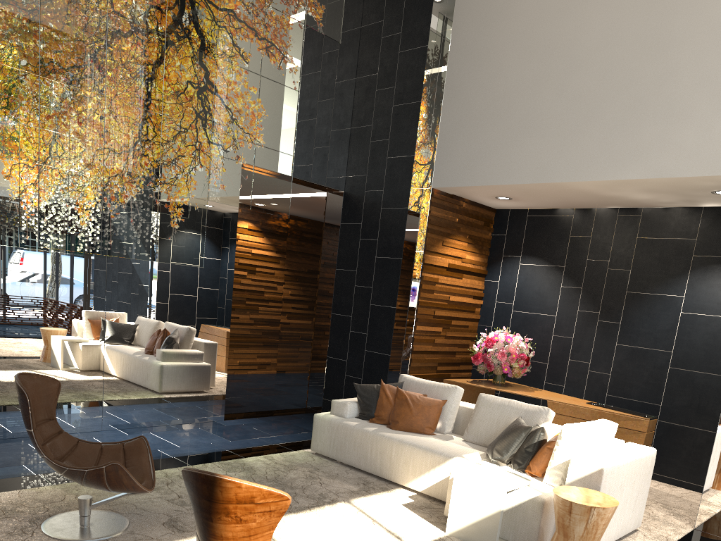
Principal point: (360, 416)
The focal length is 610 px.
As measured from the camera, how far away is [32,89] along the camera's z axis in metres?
4.12

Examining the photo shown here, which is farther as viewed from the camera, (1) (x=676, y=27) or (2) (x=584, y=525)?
(1) (x=676, y=27)

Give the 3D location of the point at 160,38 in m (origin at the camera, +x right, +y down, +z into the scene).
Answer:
(-1.53, -2.89, 4.65)

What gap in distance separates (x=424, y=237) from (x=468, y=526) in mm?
3748

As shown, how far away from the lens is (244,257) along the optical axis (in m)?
10.1

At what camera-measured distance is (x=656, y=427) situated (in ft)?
21.0

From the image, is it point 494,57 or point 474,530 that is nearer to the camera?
point 474,530

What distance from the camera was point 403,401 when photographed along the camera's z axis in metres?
5.52

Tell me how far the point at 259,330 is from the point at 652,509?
23.7ft

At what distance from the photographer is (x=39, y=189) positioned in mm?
4281

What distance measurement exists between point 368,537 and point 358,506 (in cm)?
59

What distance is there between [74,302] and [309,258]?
613cm

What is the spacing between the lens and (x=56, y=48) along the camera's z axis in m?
4.17

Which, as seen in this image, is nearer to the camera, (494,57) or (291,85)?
(291,85)

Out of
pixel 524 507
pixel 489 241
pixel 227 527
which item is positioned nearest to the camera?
pixel 227 527

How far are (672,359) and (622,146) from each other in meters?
2.23

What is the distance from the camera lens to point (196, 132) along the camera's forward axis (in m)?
5.01

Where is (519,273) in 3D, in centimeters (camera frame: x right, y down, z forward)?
(193, -173, 736)

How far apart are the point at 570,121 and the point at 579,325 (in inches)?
87.5

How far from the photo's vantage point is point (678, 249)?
6.14 meters

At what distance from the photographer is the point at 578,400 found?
645cm

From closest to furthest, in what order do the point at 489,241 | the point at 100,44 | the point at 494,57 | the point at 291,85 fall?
the point at 100,44
the point at 291,85
the point at 494,57
the point at 489,241

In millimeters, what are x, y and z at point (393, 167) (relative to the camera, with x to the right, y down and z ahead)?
(375, -2853, 6955)
